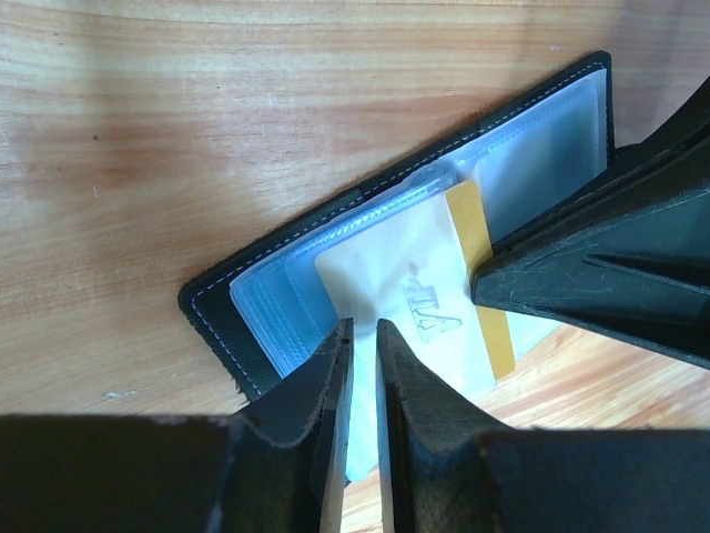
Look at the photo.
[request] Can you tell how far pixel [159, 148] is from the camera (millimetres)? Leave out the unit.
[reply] 111
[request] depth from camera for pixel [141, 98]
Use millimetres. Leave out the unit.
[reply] 106
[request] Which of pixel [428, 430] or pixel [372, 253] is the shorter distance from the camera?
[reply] pixel [428, 430]
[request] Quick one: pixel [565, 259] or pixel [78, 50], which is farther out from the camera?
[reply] pixel [565, 259]
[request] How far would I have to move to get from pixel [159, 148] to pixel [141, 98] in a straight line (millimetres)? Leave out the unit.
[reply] 11
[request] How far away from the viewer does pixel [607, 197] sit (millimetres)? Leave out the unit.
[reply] 136
